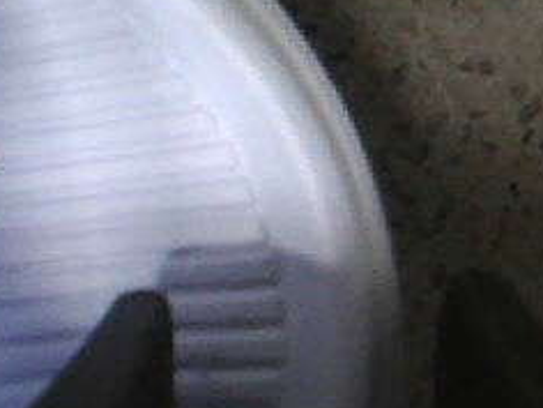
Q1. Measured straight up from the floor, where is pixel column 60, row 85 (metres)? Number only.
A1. 0.020

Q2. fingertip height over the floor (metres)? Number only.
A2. 0.026

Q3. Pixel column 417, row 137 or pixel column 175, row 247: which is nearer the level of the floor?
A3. pixel column 417, row 137

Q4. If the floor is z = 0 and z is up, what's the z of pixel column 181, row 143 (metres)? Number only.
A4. 0.021

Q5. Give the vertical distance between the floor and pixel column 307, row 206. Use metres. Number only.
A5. 0.025

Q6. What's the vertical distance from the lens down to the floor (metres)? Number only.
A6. 0.146

